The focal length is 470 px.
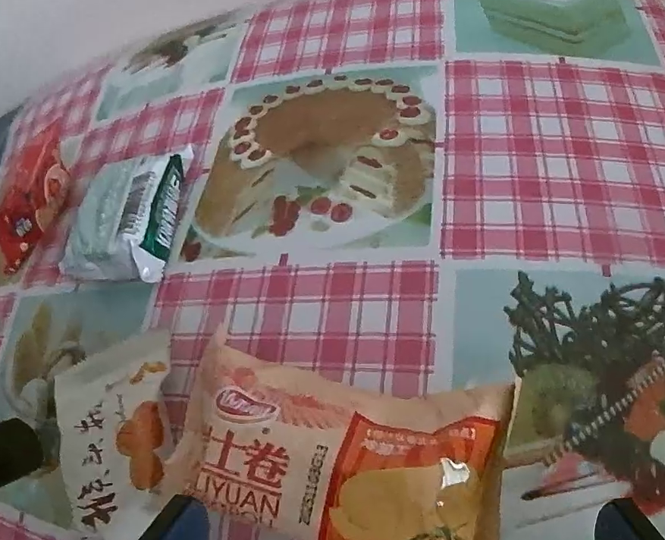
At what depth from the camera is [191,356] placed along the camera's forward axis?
175 mm

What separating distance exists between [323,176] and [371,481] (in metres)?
0.138

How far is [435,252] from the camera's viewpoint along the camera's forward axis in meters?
0.167

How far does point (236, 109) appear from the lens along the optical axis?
0.244 metres

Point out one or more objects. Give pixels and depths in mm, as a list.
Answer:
- checked tablecloth (572, 146): 177 mm
- orange packet (352, 465): 101 mm

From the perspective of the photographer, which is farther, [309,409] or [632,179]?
[632,179]

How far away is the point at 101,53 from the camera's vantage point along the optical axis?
0.384 m

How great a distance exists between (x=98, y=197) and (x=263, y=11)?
6.51 inches

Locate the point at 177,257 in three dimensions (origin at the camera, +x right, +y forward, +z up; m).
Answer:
(-0.070, 0.205, 0.008)

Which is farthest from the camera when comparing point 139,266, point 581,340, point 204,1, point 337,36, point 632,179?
point 204,1

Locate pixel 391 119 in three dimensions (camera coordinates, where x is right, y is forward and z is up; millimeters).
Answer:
(25, 210, 71)

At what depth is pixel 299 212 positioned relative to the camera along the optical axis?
19.5cm

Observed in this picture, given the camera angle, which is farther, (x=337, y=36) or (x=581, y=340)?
(x=337, y=36)

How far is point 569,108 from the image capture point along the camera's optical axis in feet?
0.615

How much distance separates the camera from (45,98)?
341mm

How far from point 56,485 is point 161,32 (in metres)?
0.335

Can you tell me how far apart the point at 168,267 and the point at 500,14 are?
21.8 centimetres

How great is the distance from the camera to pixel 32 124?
332 millimetres
